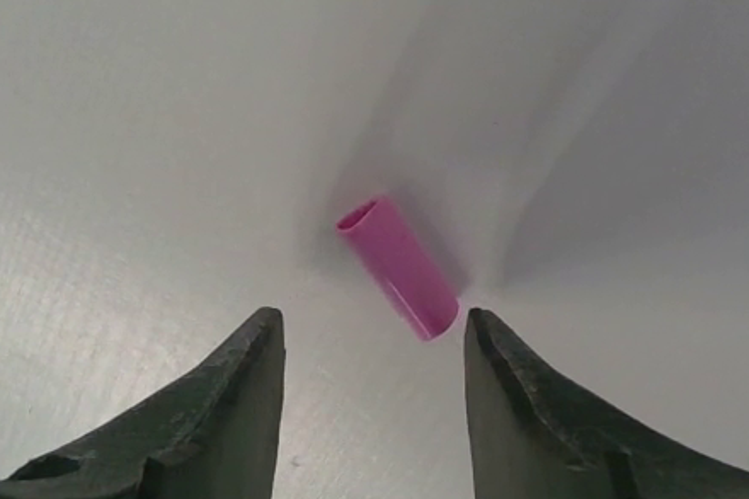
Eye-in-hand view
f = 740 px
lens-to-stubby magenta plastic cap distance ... 15 centimeters
